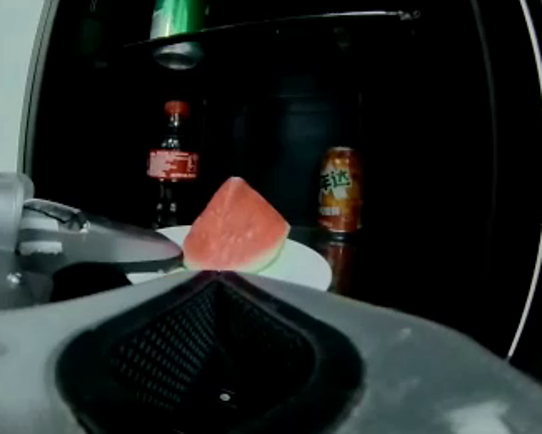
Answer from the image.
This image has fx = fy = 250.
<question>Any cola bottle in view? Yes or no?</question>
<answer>Yes</answer>
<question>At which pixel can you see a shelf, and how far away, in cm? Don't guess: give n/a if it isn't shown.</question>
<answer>267,25, 15.2cm</answer>
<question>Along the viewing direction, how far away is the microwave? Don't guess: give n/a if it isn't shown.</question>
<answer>n/a</answer>
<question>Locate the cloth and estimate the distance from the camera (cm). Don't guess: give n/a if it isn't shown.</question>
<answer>n/a</answer>
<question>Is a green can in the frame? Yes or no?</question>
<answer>Yes</answer>
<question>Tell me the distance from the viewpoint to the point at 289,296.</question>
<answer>9.3cm</answer>
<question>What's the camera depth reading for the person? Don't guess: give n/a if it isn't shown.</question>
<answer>n/a</answer>
